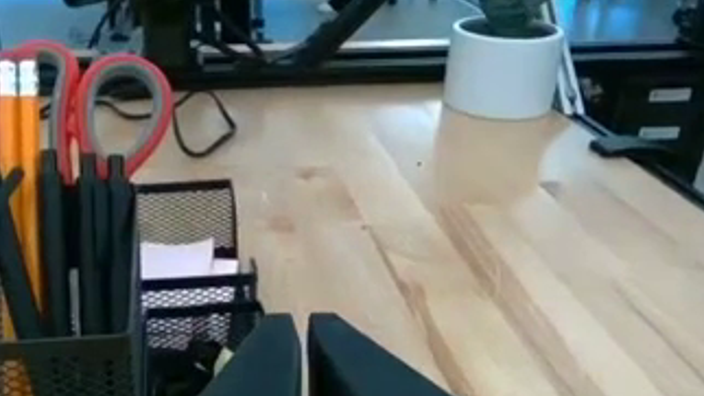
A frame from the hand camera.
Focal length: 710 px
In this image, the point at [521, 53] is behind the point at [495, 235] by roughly 7 inches.
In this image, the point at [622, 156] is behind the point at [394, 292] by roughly 8 inches.
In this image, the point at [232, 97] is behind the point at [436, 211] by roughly 8 inches.
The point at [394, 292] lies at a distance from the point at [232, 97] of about 14 inches.
